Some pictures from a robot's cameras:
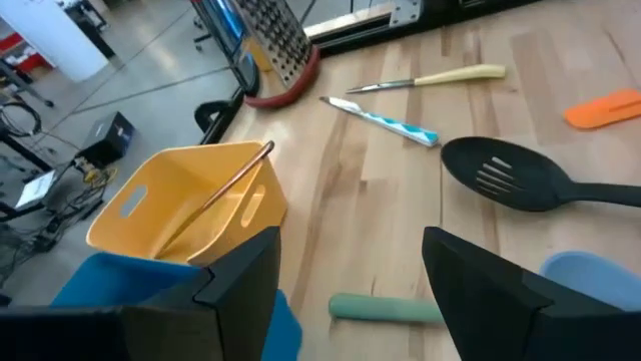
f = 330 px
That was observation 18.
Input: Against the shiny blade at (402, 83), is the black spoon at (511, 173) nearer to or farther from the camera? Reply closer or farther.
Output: closer
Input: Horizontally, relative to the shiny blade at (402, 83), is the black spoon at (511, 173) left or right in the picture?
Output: right
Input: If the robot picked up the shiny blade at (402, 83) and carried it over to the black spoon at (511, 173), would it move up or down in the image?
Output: down
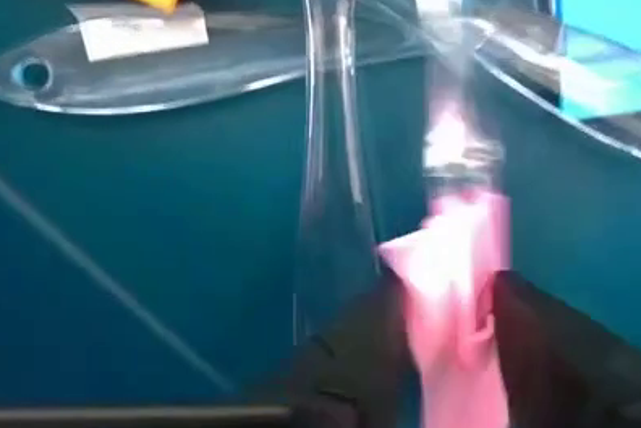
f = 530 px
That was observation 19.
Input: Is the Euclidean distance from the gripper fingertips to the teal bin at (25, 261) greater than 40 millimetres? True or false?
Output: true
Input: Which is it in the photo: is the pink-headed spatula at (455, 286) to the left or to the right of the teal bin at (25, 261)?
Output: right
